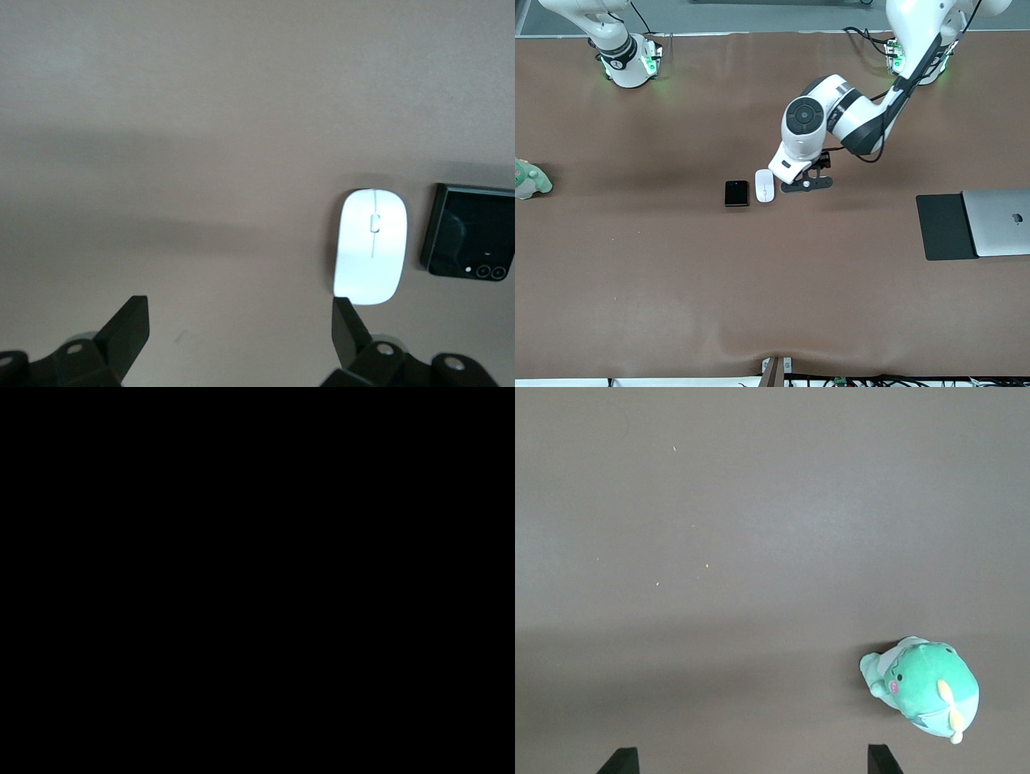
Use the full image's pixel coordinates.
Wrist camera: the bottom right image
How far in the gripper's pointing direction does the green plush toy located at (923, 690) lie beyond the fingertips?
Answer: About 268 millimetres
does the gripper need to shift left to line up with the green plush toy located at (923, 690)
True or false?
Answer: False
